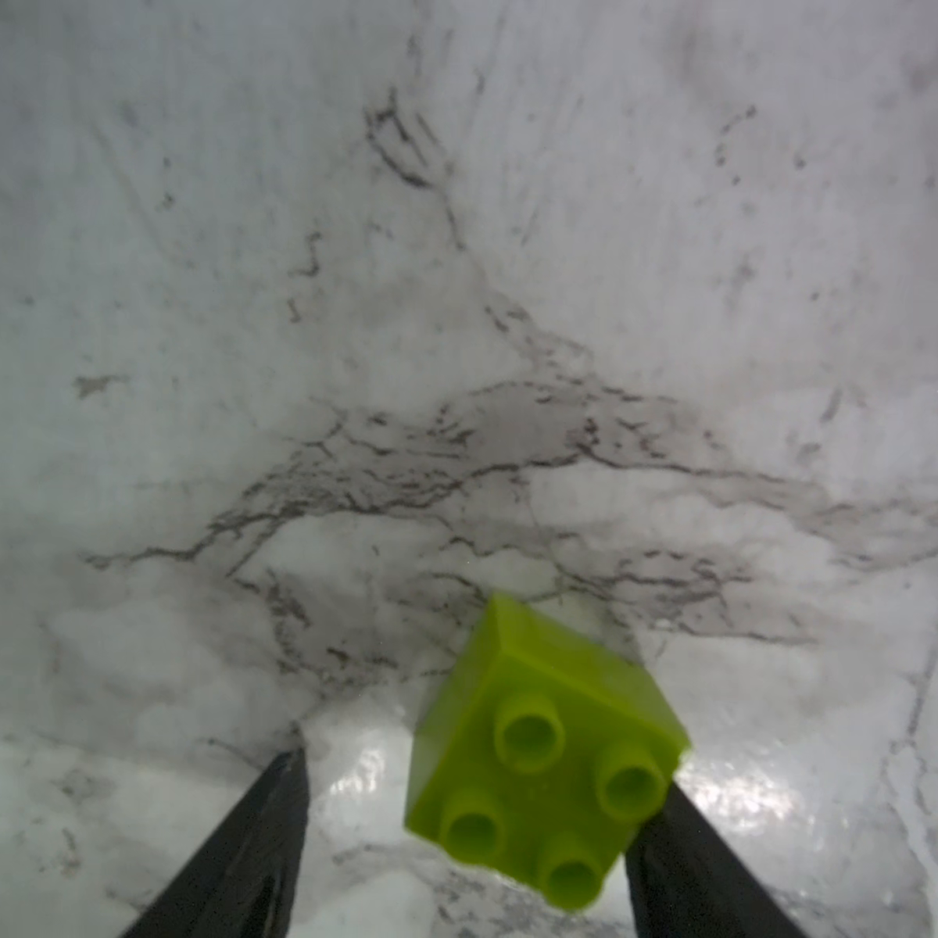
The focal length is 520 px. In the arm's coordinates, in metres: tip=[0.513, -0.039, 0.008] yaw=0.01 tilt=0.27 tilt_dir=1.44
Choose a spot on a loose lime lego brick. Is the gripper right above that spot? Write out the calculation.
Loose lime lego brick: pixel (542, 748)
Going straight down, the gripper lands at: (454, 775)
Gap right in the image ≈ 0.010 m
Gap up in the image ≈ 0.023 m
Image right, in the arm's axes = (cos(yaw), sin(yaw)) = (cos(0.01), sin(0.01)) = (1.000, 0.010)
Image up, in the arm's axes = (-sin(yaw), cos(yaw)) = (-0.010, 1.000)
Move = gap right × image right + gap up × image up = 0.010 × (1.000, 0.010) + 0.023 × (-0.010, 1.000) = (0.010, 0.023) m
Target = tip + move = (0.513, -0.039) + (0.010, 0.023) = (0.523, -0.016) m
Length of the move = √(0.010² + 0.023²) = 0.025 m
Lined up (within 0.02 m)? 0.025 ≥ 0.02, so no
